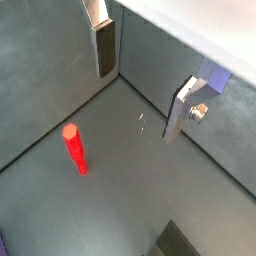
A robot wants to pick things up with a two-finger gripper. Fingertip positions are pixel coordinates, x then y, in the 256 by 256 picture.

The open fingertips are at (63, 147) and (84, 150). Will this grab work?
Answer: Yes

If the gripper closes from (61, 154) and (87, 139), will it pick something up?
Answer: Yes

